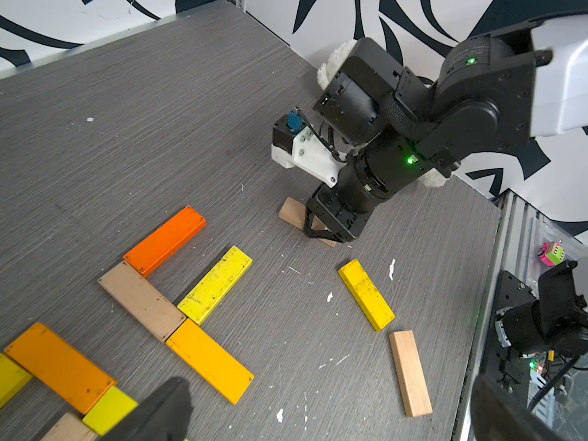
How big is the orange block @ 44,355 along its longest side? Answer: From one end to the other, the orange block @ 44,355 is roughly 88 millimeters.
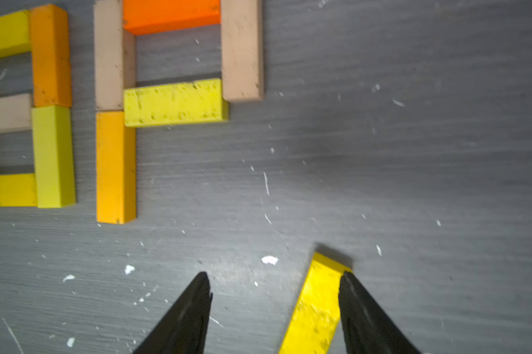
How big is the yellow plank @ 50,118 along its longest side? Answer: From one end to the other, the yellow plank @ 50,118 is roughly 91 millimeters.
